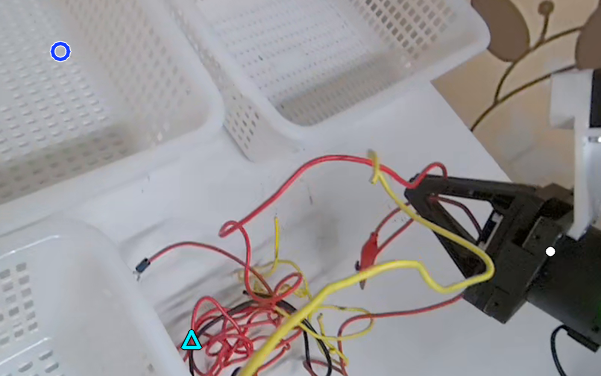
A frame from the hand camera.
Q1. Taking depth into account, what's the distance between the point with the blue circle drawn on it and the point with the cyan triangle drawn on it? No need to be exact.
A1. approximately 30 cm

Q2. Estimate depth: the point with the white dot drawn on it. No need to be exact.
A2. approximately 31 cm

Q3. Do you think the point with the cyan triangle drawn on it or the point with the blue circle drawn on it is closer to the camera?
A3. the point with the cyan triangle drawn on it

